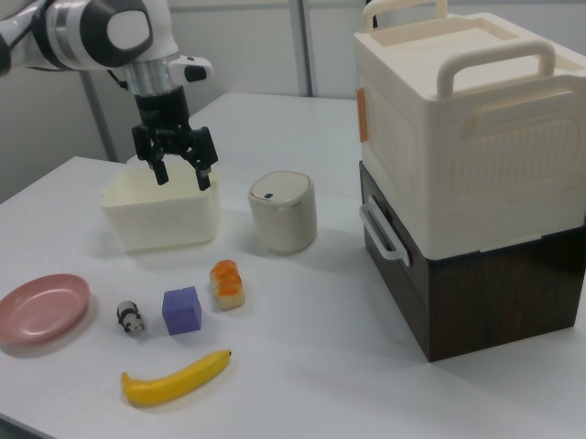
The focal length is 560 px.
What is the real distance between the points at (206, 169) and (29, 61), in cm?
29.2
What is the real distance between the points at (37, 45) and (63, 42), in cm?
5.2
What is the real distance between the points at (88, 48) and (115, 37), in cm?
3.8
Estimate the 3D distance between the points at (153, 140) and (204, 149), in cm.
10.2
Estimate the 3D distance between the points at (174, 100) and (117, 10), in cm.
16.5
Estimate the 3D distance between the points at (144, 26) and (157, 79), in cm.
8.3
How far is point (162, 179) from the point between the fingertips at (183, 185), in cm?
4.4
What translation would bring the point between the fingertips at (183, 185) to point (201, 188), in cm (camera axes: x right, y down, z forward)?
3.6, 0.8, -3.4
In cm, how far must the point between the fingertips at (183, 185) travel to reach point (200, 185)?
5.1
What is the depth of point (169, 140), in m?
0.873
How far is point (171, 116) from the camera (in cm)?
84.6
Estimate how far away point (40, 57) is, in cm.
75.3
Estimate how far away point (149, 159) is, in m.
0.929
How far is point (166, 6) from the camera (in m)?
0.799
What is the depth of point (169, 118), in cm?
84.6
